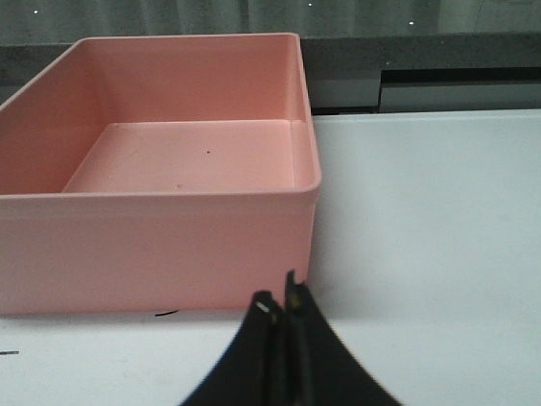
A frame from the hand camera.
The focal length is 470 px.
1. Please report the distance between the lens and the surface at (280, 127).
21.8in
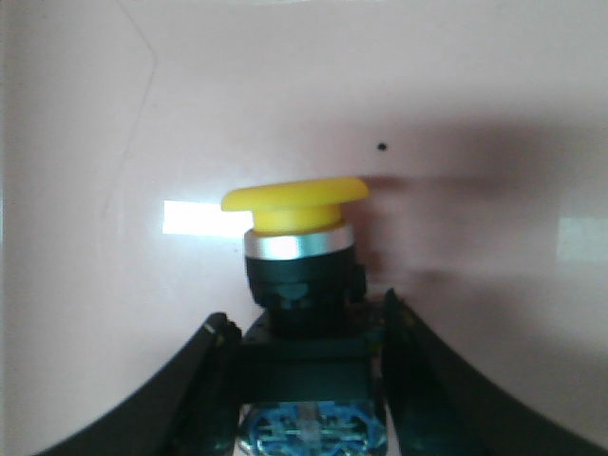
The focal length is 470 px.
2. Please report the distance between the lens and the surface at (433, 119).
5.8in
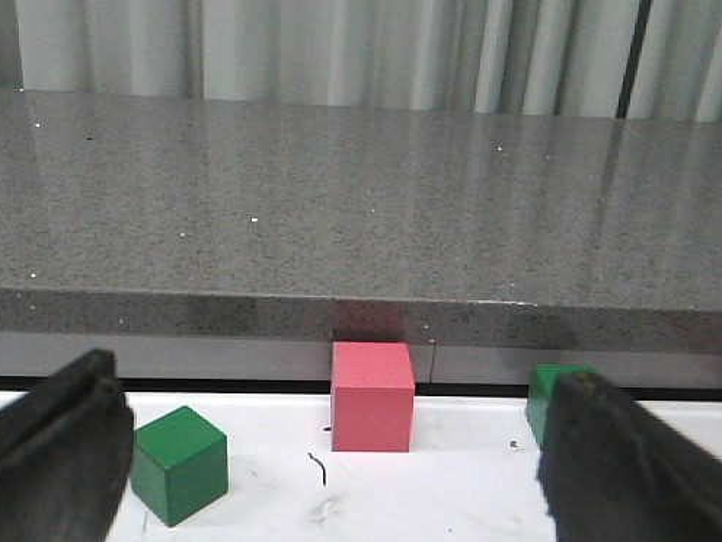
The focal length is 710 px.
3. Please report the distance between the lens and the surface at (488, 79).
44.8in
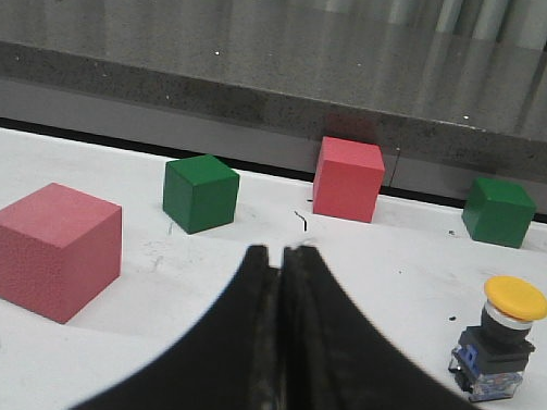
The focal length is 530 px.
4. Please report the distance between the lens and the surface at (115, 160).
22.1in
